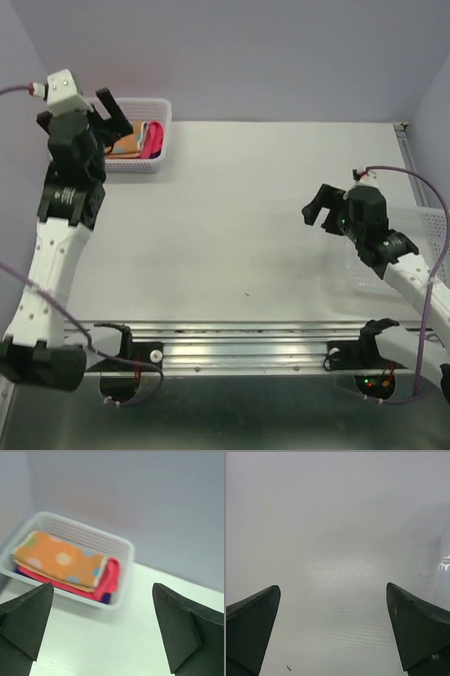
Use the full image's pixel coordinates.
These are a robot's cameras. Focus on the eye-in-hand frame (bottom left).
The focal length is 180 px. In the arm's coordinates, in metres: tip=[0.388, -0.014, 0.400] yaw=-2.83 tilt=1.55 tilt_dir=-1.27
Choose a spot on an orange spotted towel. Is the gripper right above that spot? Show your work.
Orange spotted towel: at (60, 561)
Going straight down, the gripper lands at: (65, 666)
Error right in the image ≈ -0.059 m
Error up in the image ≈ 0.257 m
Image right, in the arm's axes = (cos(yaw), sin(yaw)) = (cos(-2.83), sin(-2.83)) = (-0.952, -0.307)
Image up, in the arm's axes = (-sin(yaw), cos(yaw)) = (0.307, -0.952)
Move = error right * image right + error up * image up = -0.059 * (-0.952, -0.307) + 0.257 * (0.307, -0.952) = (0.135, -0.227) m
Goal = tip + move = (0.388, -0.014) + (0.135, -0.227) = (0.523, -0.241) m
Distance to move = sqrt(0.135^2 + (-0.227)^2) = 0.264 m
Lined up (within 0.02 m)? 0.264 >= 0.02, so no
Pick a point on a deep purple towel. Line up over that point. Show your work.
Deep purple towel: at (105, 598)
Going straight down, the gripper lands at: (65, 666)
Error right in the image ≈ 0.078 m
Error up in the image ≈ 0.159 m
Image right, in the arm's axes = (cos(yaw), sin(yaw)) = (cos(-2.83), sin(-2.83)) = (-0.952, -0.307)
Image up, in the arm's axes = (-sin(yaw), cos(yaw)) = (0.307, -0.952)
Move = error right * image right + error up * image up = 0.078 * (-0.952, -0.307) + 0.159 * (0.307, -0.952) = (-0.025, -0.175) m
Goal = tip + move = (0.388, -0.014) + (-0.025, -0.175) = (0.363, -0.189) m
Distance to move = sqrt((-0.025)^2 + (-0.175)^2) = 0.177 m
Lined up before the move (within 0.02 m)? 0.177 >= 0.02, so no
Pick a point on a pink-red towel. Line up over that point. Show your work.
Pink-red towel: at (110, 575)
Going straight down, the gripper lands at: (65, 666)
Error right in the image ≈ 0.089 m
Error up in the image ≈ 0.222 m
Image right, in the arm's axes = (cos(yaw), sin(yaw)) = (cos(-2.83), sin(-2.83)) = (-0.952, -0.307)
Image up, in the arm's axes = (-sin(yaw), cos(yaw)) = (0.307, -0.952)
Move = error right * image right + error up * image up = 0.089 * (-0.952, -0.307) + 0.222 * (0.307, -0.952) = (-0.017, -0.239) m
Goal = tip + move = (0.388, -0.014) + (-0.017, -0.239) = (0.371, -0.253) m
Distance to move = sqrt((-0.017)^2 + (-0.239)^2) = 0.240 m
Lined up before the move (within 0.02 m)? 0.240 >= 0.02, so no
